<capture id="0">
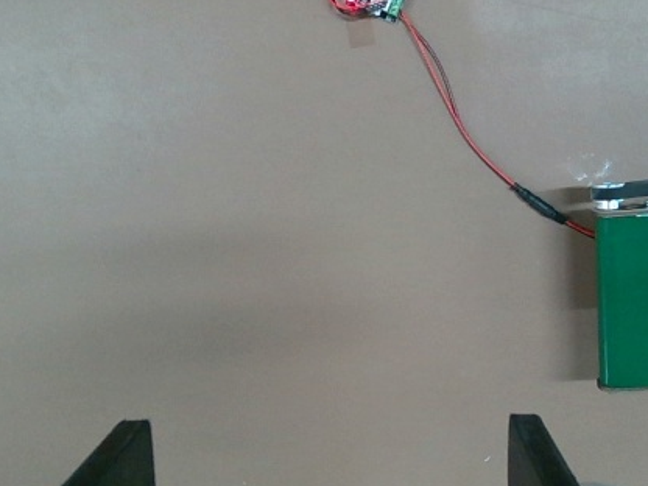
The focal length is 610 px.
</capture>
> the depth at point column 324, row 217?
The distance from the camera to point column 324, row 217 is 582 millimetres.
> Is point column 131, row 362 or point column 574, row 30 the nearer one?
Of point column 131, row 362 and point column 574, row 30, nearest the camera position is point column 574, row 30.
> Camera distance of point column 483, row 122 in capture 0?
The camera depth at point column 483, row 122 in capture 0 is 544 millimetres.
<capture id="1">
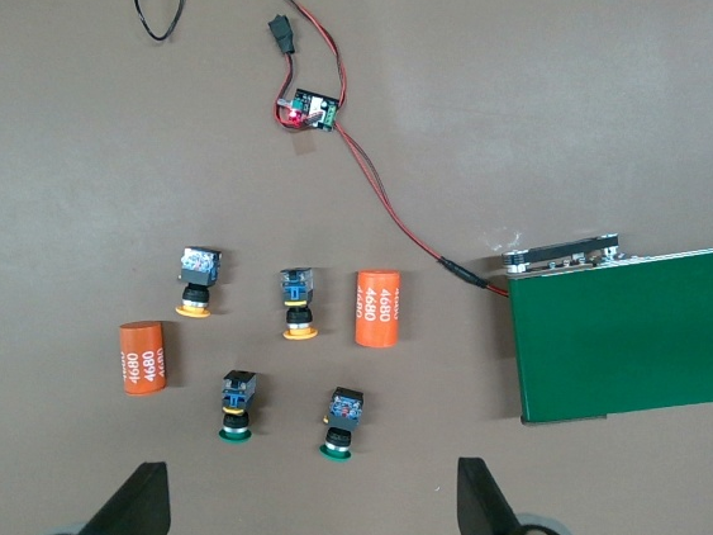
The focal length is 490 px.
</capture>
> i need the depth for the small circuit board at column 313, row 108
The depth of the small circuit board at column 313, row 108 is 535 millimetres.
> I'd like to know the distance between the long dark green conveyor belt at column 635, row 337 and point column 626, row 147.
Measured in 3D, the distance from the long dark green conveyor belt at column 635, row 337 to point column 626, row 147 is 203 millimetres.
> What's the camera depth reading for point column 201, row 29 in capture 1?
Point column 201, row 29 in capture 1 lies at roughly 545 millimetres from the camera.
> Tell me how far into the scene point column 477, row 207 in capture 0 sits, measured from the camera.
From where the picture was taken, point column 477, row 207 in capture 0 is about 560 millimetres away.
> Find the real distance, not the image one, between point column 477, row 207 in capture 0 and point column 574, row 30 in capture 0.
Going straight from point column 477, row 207 in capture 0 to point column 574, row 30 in capture 0 covers 183 millimetres.
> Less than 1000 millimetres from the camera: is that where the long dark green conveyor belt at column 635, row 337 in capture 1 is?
yes
